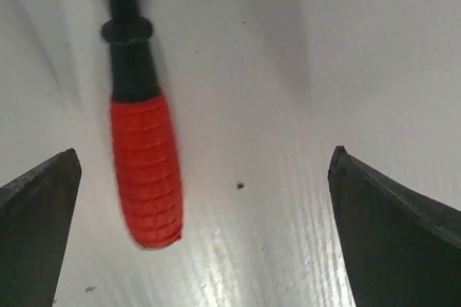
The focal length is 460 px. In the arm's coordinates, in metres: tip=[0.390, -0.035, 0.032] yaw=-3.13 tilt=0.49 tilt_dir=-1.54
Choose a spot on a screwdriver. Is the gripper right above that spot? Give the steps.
Screwdriver: pixel (143, 141)
Spot straight below the gripper: (204, 133)
Gap right in the image ≈ -0.019 m
Gap up in the image ≈ 0.006 m
Image right, in the arm's axes = (cos(yaw), sin(yaw)) = (cos(-3.13), sin(-3.13)) = (-1.000, -0.012)
Image up, in the arm's axes = (-sin(yaw), cos(yaw)) = (0.012, -1.000)
Move = gap right × image right + gap up × image up = -0.019 × (-1.000, -0.012) + 0.006 × (0.012, -1.000) = (0.019, -0.006) m
Target = tip + move = (0.390, -0.035) + (0.019, -0.006) = (0.409, -0.041) m
Distance to move = √(0.019² + (-0.006)²) = 0.01992 m
Lined up (within 0.02 m)? 0.01992 < 0.02, so yes
